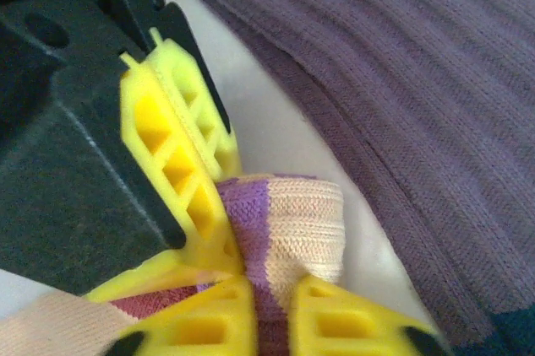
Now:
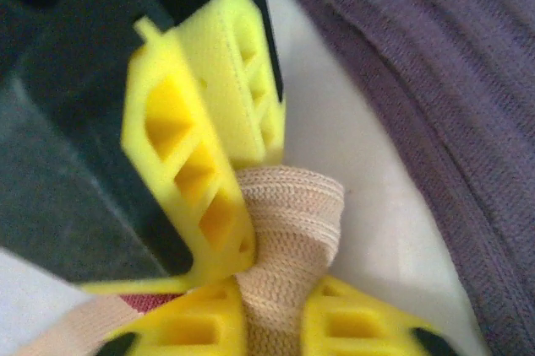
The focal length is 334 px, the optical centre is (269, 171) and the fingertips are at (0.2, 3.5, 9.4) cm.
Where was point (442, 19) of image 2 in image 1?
[352, 40]
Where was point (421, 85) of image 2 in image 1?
[343, 95]
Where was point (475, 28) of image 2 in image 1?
[377, 45]
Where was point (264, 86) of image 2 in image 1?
[211, 121]
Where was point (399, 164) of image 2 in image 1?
[336, 163]
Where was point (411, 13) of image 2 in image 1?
[328, 37]
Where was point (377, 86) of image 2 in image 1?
[309, 99]
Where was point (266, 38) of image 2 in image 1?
[205, 80]
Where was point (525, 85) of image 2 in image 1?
[420, 87]
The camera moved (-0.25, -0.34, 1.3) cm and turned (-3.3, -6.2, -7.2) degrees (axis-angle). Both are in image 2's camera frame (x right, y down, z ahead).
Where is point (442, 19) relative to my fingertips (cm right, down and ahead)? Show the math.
Match in image 1: (352, 40)
Lens distortion: small
With the camera's turn undone = (352, 40) rotated by (3.3, 6.2, 7.2) degrees = (412, 27)
Disparity in x = 412 - 442 = -30 px
Pixels from centre = 412 - 269 = 143 px
Depth = (focal length * move right - pixels from centre * move ahead) / disparity = (334 * (-0.25) - 143 * 1.3) / (-30) = (-83.5 - 185.9) / (-30) = -269.4 / (-30) = 9.0 cm
Right of the camera = (x - centre x) * depth / focal length = (442 - 269) * 9.0 / 334 = 4.7 cm
Down from the camera = (y - centre y) * depth / focal length = (19 - 171) * 9.0 / 334 = -4.1 cm
Offset = (right, down, depth) - fingertips = (4.7, -4.1, 9.0) - (0.2, 3.5, 9.4) = (4.5, -7.6, -0.4) cm
Between the fingers? no
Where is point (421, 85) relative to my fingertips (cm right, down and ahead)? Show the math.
Match in image 1: (343, 95)
Lens distortion: small
With the camera's turn undone = (343, 95) rotated by (3.3, 6.2, 7.2) degrees = (394, 84)
Disparity in x = 394 - 421 = -27 px
Pixels from centre = 394 - 269 = 125 px
Depth = (focal length * move right - pixels from centre * move ahead) / disparity = (334 * (-0.25) - 125 * 1.3) / (-27) = (-83.5 - 162.5) / (-27) = -246 / (-27) = 9.1 cm
Right of the camera = (x - centre x) * depth / focal length = (421 - 269) * 9.1 / 334 = 4.1 cm
Down from the camera = (y - centre y) * depth / focal length = (85 - 171) * 9.1 / 334 = -2.3 cm
Offset = (right, down, depth) - fingertips = (4.1, -2.3, 9.1) - (0.2, 3.5, 9.4) = (3.9, -5.8, -0.3) cm
Between the fingers? no
